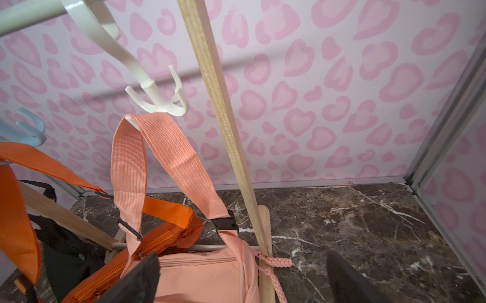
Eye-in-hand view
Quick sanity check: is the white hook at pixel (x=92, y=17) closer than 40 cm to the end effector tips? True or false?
True.
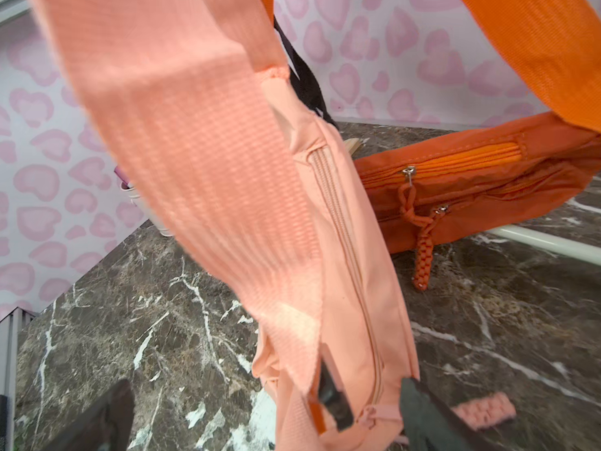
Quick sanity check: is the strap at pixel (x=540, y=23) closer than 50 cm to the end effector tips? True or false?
True.
